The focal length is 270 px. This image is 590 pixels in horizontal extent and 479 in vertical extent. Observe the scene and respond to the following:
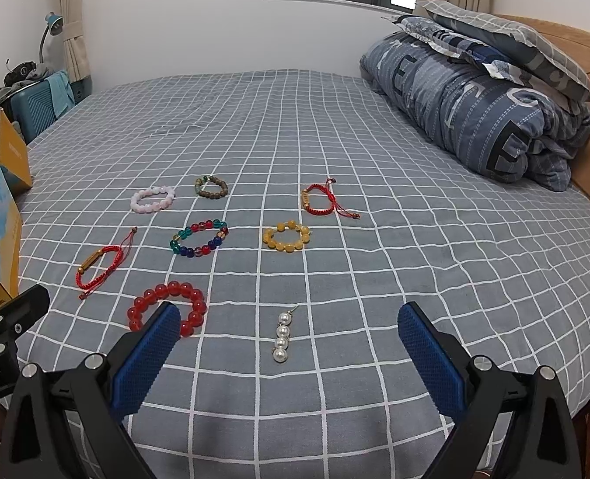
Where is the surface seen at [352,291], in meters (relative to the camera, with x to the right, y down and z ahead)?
(0.058, 0.053, 0.266)

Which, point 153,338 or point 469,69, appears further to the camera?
point 469,69

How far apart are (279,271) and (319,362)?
0.108 m

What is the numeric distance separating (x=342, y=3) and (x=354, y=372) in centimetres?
132.5

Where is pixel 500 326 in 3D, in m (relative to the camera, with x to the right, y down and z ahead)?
(0.224, 0.097, 0.221)

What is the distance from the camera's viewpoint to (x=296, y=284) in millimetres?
271

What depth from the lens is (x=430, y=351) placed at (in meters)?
0.080

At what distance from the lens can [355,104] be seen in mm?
864

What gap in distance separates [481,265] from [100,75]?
1697 millimetres

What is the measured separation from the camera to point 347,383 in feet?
0.621

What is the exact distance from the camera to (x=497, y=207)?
15.31 inches

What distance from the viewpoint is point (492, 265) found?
28.7 centimetres

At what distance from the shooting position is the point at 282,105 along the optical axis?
32.40 inches

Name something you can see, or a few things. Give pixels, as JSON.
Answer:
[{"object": "red cord bracelet", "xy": [103, 265]}, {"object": "red bead bracelet", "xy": [174, 288]}, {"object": "multicolour bead bracelet", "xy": [198, 238]}]

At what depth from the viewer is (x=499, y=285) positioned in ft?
0.859

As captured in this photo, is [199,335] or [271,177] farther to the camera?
[271,177]

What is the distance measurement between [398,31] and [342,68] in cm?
33.4

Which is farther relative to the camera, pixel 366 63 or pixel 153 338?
pixel 366 63
